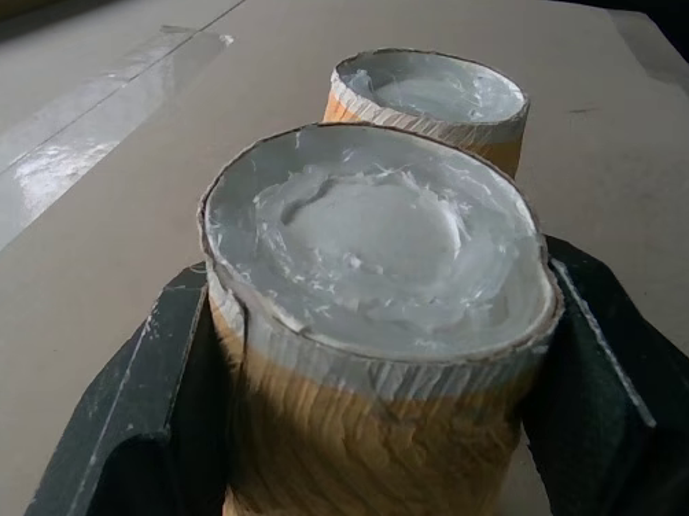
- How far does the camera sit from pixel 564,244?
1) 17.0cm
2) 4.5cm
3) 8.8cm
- 3
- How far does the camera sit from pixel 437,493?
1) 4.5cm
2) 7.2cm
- 2
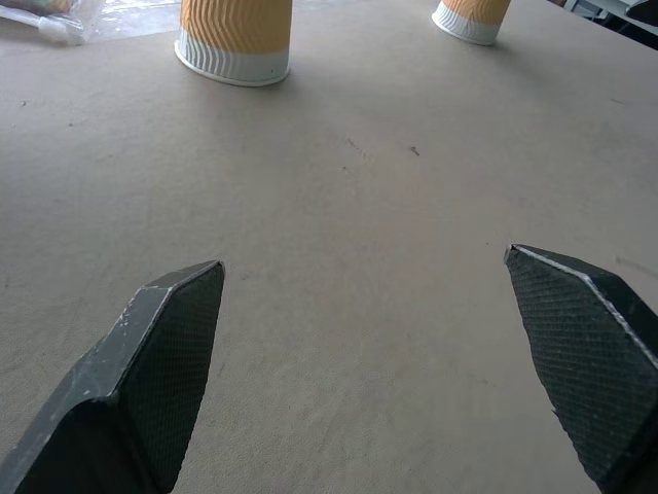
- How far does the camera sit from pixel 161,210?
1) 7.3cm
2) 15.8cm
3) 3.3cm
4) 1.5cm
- 2
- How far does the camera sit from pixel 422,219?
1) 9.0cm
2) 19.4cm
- 2
